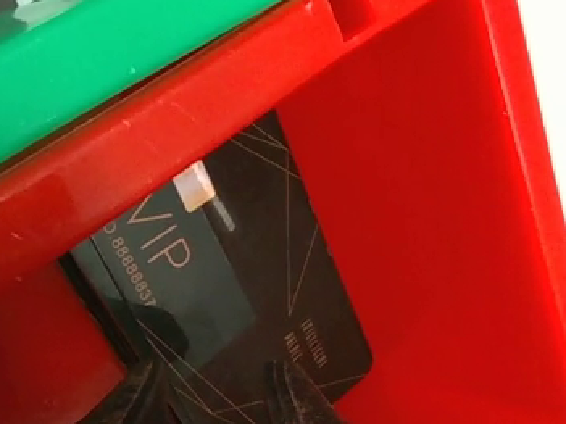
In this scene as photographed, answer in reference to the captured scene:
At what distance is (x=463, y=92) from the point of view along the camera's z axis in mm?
126

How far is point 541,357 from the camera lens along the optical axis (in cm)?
14.8

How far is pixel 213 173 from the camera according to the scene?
162 millimetres

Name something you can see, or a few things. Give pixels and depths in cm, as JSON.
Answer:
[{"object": "black plastic card", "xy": [237, 308], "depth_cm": 17.0}]

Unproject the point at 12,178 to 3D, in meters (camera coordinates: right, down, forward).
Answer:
(-0.029, -0.004, 0.073)

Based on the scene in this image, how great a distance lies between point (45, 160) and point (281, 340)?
113 mm

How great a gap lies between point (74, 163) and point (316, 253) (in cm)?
11.2

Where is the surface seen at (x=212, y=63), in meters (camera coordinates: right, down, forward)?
(-0.009, -0.017, 0.085)

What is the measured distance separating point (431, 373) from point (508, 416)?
2.4 centimetres

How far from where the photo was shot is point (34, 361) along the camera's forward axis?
15.0cm

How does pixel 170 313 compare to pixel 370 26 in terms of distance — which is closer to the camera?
pixel 370 26

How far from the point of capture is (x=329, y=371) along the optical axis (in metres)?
0.19

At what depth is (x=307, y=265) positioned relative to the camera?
18.1 centimetres

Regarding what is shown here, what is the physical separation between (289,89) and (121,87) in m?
0.02

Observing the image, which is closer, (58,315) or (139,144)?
(139,144)

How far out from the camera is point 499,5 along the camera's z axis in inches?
4.60

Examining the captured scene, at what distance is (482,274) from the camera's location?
148 millimetres
